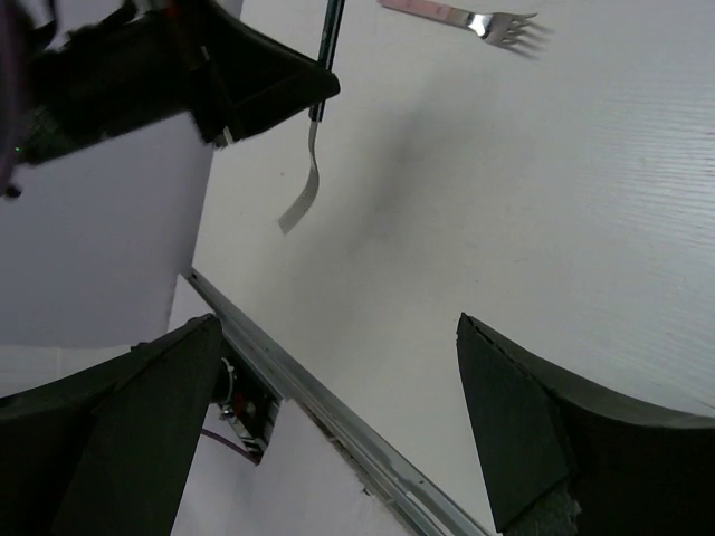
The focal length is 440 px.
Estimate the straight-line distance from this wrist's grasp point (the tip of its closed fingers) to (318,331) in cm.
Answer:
35.4

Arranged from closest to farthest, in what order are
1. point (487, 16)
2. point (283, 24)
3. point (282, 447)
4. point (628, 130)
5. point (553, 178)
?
point (628, 130) < point (553, 178) < point (487, 16) < point (282, 447) < point (283, 24)

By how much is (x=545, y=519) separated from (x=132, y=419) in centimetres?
8.3

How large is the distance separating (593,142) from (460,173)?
0.106 meters

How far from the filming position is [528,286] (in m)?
0.314

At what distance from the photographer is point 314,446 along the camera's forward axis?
1.593 feet

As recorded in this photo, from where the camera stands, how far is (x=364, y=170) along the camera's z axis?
0.458 meters

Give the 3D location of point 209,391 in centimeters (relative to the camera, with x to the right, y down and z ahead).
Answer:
(-4.6, 3.7, 13.7)

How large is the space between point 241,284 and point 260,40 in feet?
1.390

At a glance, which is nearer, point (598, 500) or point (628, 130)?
point (598, 500)

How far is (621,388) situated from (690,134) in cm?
15.3

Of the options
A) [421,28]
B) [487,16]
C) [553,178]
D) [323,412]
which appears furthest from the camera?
[323,412]

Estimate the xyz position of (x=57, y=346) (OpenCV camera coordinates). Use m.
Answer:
(-0.535, 0.128, 0.771)

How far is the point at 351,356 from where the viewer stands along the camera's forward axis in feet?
1.487

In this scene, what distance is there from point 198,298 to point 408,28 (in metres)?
0.551

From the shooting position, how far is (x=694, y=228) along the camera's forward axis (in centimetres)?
24.3

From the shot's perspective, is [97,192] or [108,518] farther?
[97,192]

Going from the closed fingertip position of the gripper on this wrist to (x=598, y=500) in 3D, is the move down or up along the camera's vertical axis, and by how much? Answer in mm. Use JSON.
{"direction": "down", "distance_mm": 17}

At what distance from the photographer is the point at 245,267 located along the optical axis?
0.650 m

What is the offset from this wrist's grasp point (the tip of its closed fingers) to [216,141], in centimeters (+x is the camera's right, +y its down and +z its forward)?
(-8.6, -10.3, 13.4)

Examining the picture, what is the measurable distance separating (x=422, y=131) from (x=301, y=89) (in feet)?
0.453

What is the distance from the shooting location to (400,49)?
430mm

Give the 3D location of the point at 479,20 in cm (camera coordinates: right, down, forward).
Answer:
(10.1, -21.1, 35.9)

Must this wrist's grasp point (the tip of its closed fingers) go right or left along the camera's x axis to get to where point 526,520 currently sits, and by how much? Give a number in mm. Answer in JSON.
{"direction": "right", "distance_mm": 41}

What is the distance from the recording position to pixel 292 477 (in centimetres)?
51.5

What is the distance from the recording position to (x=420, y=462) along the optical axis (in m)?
0.374

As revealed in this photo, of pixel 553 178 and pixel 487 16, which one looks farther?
pixel 487 16
